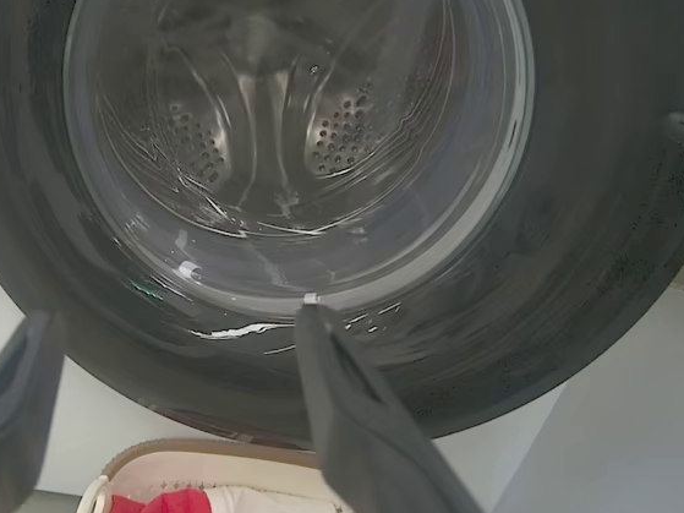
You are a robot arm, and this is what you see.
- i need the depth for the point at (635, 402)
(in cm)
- Roughly 110.3 centimeters from the viewpoint.
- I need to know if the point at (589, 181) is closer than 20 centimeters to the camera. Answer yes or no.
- No.
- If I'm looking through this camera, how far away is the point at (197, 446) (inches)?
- I'd say 22.1 inches.
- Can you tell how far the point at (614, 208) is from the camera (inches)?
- The point at (614, 208) sits about 17.1 inches away.
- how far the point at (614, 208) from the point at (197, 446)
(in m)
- It's about 0.395 meters.
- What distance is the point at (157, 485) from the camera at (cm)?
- I'd estimate 54.6 centimeters.
